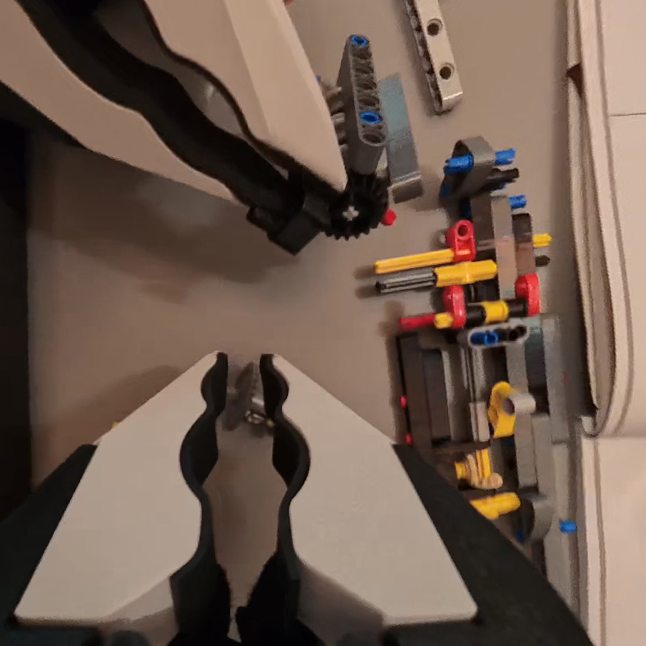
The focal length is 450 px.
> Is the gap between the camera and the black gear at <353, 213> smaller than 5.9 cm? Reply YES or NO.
NO
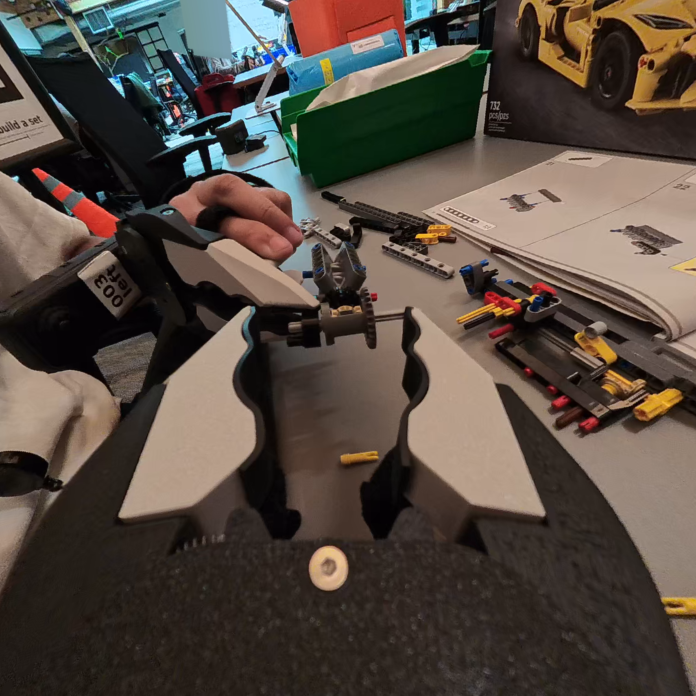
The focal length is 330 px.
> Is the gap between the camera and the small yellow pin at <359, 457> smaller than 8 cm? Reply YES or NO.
NO
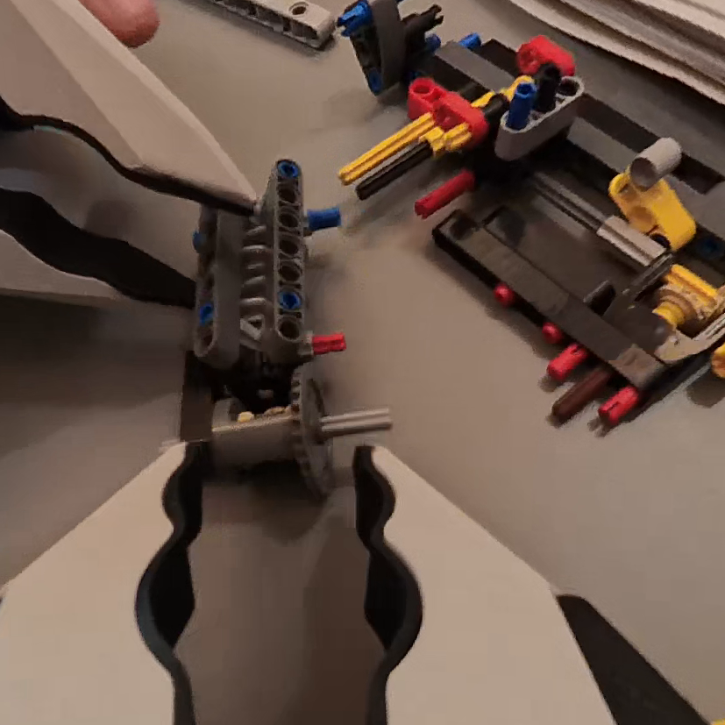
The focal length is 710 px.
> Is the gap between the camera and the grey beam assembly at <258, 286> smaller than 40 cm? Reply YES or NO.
YES
